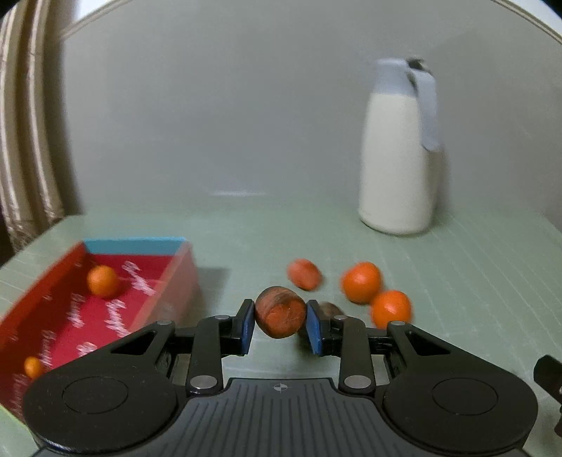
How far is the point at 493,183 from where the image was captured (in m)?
0.421

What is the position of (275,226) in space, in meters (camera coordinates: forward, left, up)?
(0.420, 0.007, 0.025)

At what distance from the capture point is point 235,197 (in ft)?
1.715

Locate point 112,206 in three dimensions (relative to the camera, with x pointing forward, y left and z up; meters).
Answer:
(0.570, 0.428, 0.092)

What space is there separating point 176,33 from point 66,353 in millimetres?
567

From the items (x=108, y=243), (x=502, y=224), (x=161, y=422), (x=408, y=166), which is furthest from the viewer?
(x=502, y=224)

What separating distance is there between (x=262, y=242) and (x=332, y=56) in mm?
351

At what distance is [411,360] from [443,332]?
0.615 feet

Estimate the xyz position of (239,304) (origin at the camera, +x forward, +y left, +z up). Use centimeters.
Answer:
(26.3, 4.2, -6.3)

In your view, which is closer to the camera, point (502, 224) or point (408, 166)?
point (408, 166)

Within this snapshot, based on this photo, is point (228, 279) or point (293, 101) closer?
point (228, 279)

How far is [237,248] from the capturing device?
0.363 metres

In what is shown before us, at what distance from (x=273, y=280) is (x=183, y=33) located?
0.500 m

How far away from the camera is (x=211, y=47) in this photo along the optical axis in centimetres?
38.7

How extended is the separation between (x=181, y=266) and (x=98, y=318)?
0.397 feet

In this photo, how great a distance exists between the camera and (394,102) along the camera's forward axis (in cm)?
29.5

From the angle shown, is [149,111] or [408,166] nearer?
[408,166]

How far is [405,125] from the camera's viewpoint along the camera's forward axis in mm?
295

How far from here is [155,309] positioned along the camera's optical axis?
0.183 meters

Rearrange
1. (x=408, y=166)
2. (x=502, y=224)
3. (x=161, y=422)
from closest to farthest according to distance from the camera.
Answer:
(x=161, y=422), (x=408, y=166), (x=502, y=224)

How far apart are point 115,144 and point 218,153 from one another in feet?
0.893

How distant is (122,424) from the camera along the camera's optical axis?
0.128 feet

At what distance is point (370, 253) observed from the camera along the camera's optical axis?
0.336 metres
